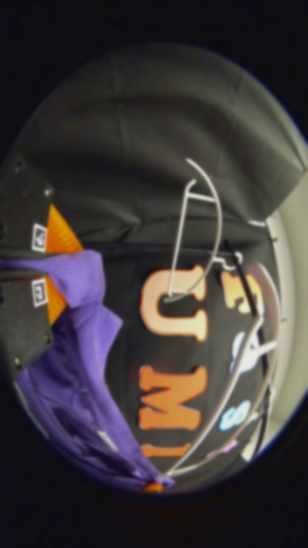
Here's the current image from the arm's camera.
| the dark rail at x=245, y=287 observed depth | 256 mm |
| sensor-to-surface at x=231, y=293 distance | 575 mm |
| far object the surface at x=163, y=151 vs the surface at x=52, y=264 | The surface at x=163, y=151 |
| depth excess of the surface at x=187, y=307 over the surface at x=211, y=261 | 263 mm |
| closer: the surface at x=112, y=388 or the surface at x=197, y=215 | The surface at x=112, y=388 |
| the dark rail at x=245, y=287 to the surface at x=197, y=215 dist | 548 mm |
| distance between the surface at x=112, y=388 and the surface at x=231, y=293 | 696 mm |
